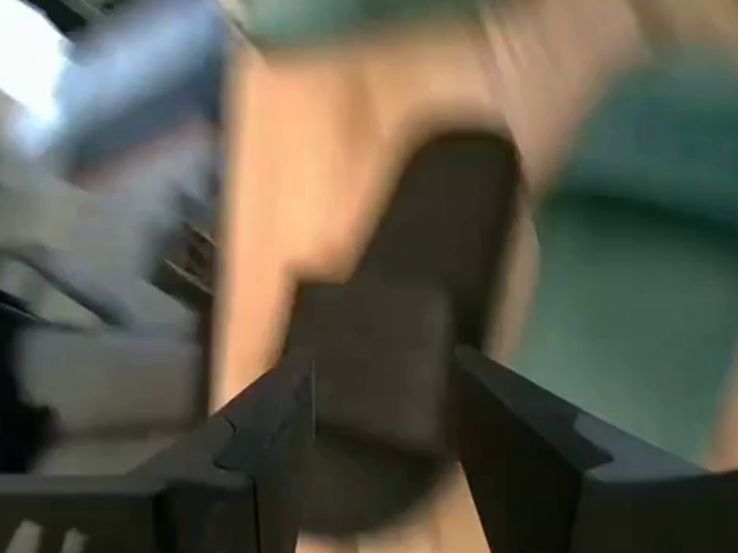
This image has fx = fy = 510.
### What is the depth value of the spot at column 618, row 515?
0.053m

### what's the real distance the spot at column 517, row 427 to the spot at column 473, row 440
0.019m

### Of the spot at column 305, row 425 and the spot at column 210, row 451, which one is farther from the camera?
The spot at column 305, row 425

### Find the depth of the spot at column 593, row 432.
0.069m

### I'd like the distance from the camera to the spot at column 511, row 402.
0.079m

